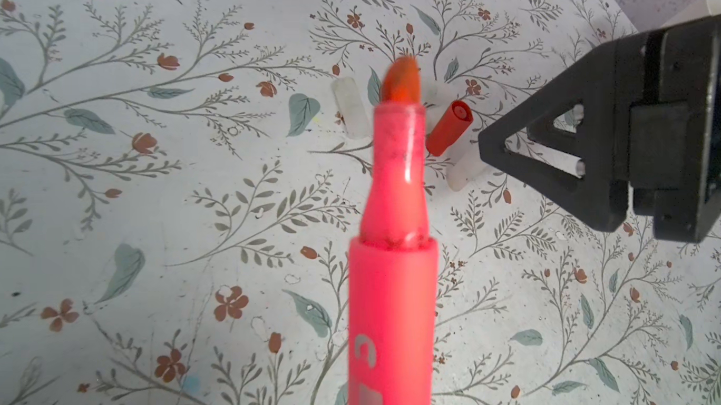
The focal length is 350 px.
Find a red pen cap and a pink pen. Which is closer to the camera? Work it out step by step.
Red pen cap: at (457, 117), depth ≈ 22.7 cm
Pink pen: at (394, 249), depth ≈ 5.4 cm
Compare the depths: 5.4 < 22.7
Closer: pink pen
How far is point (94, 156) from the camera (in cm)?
18.0
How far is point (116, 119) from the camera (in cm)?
18.9
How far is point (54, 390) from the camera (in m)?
0.15
